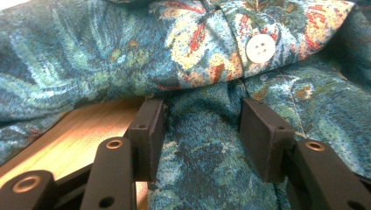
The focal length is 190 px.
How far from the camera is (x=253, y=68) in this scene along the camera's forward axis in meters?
0.101

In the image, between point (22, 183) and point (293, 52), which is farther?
point (293, 52)

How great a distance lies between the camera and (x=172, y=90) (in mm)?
107

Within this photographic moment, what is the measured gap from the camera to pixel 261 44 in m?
0.097

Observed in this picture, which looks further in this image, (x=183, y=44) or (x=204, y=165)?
(x=183, y=44)

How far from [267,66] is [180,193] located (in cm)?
7.8

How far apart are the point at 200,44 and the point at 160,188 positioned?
0.077 metres

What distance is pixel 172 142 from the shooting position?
0.096 meters

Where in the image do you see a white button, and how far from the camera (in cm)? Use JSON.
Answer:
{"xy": [261, 48], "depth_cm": 9.8}

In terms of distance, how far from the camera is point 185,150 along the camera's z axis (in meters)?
0.093

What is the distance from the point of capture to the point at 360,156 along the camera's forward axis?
0.284ft

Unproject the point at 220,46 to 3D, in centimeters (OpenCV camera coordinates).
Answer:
(2.0, -3.1, 10.2)

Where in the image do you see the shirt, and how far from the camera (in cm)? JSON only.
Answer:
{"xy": [130, 56], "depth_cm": 11.8}

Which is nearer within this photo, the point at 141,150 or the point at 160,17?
the point at 141,150

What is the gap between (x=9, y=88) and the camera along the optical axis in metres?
0.101

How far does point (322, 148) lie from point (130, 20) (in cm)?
10.8

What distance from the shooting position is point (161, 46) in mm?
115

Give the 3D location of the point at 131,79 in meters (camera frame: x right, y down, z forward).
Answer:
(-0.027, -0.013, 0.097)
